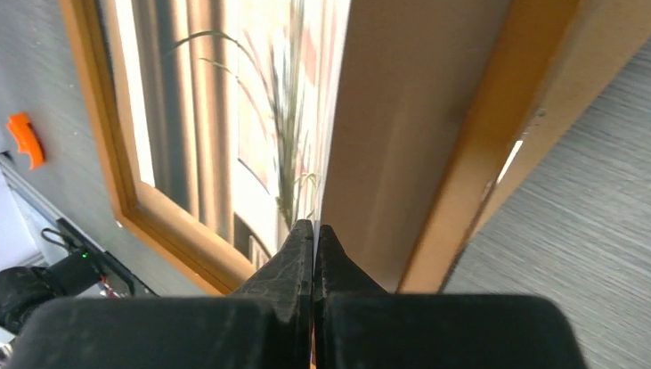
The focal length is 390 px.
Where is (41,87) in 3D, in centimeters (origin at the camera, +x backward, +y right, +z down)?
(-44.3, -33.2, -11.3)

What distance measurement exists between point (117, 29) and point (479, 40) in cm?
27.3

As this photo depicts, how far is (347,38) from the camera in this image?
0.586ft

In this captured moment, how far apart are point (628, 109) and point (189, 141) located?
274 mm

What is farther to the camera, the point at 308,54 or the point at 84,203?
the point at 84,203

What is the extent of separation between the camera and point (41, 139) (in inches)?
20.80

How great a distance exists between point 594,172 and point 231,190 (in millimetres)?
233

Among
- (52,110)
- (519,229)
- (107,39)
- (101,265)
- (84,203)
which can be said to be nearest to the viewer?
(519,229)

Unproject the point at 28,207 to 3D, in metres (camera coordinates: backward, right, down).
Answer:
(-0.739, -0.578, 0.044)

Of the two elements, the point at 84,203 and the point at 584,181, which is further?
the point at 84,203

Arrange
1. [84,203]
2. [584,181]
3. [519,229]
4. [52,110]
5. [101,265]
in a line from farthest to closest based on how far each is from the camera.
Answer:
[101,265] → [84,203] → [52,110] → [519,229] → [584,181]

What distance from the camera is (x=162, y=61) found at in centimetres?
27.8

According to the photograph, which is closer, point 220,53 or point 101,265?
point 220,53

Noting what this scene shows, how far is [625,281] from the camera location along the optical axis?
0.169 meters

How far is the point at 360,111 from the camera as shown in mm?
192

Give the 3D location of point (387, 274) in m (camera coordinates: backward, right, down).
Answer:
(-0.228, 0.037, 0.053)

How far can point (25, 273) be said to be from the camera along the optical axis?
550mm

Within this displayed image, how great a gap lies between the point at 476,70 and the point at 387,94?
0.041 meters

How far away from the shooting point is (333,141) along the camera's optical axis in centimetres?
20.9

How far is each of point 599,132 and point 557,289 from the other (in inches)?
3.25

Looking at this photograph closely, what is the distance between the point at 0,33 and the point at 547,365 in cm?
59.7

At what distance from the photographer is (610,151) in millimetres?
150

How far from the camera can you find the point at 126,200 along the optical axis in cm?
40.9
